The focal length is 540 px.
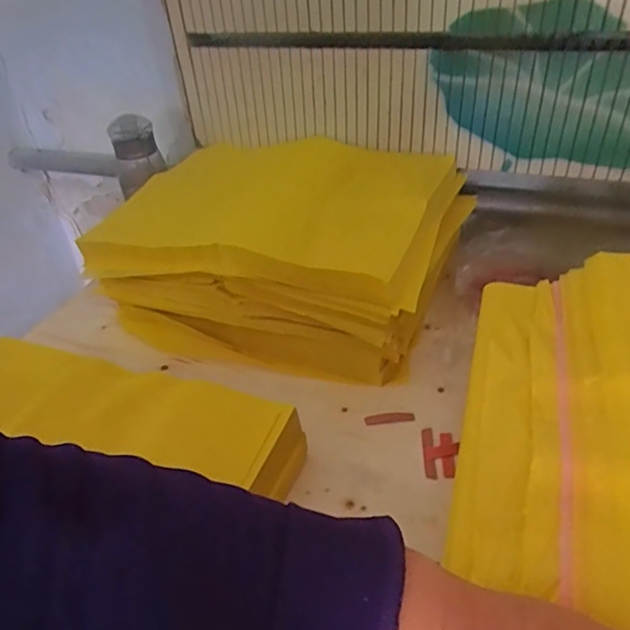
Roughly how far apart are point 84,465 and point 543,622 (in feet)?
0.694

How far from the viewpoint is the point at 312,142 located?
28.41 inches

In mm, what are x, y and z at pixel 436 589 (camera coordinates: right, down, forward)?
(52, 117, 228)

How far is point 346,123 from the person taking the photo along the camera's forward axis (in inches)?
27.57

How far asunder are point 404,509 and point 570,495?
0.606 feet

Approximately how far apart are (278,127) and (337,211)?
0.783ft

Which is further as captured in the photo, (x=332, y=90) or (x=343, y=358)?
(x=332, y=90)

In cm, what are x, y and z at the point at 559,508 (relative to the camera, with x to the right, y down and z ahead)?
(12.6, 10.0, 27.6)

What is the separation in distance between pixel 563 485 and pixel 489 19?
509 mm

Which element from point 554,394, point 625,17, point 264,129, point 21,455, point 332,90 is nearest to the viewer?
point 21,455

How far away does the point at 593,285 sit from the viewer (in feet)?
1.287

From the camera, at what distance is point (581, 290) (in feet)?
1.310

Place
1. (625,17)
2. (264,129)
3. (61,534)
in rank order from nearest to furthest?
(61,534), (625,17), (264,129)

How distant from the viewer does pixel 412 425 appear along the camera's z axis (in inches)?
20.15

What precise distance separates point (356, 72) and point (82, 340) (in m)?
0.483

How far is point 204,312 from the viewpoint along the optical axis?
0.616m

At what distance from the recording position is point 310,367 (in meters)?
0.578

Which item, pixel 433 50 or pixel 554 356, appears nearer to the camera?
pixel 554 356

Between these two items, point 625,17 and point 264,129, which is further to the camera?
point 264,129

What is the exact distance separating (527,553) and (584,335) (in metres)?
0.161

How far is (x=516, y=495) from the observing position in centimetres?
28.9

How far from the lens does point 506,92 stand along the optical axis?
614 mm

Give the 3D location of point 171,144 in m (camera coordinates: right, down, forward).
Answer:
(-0.255, -0.302, 0.950)
